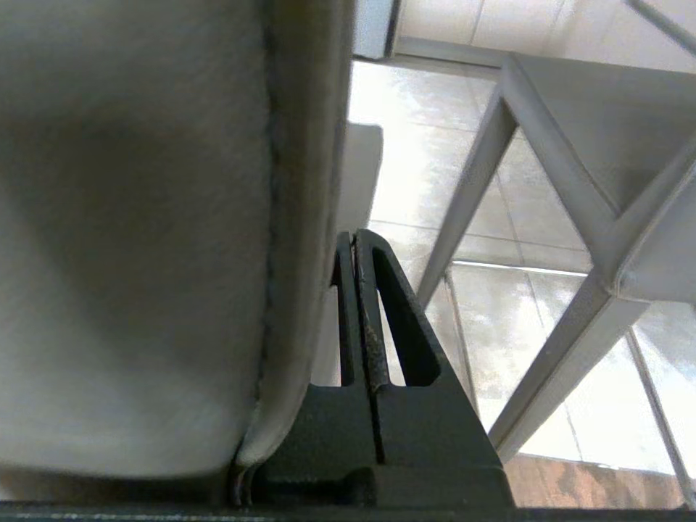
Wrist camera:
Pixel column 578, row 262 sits 124.0 centimetres from the camera.
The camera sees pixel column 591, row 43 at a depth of 203.3 centimetres.
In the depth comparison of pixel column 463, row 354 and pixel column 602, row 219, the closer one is pixel column 602, row 219.
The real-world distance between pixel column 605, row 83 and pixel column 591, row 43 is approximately 174.5 centimetres.
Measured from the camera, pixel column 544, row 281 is 117.1 centimetres away.
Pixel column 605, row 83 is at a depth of 59.4 centimetres.
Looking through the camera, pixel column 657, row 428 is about 93.4 centimetres away.
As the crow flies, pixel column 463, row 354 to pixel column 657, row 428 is 38.2 centimetres.
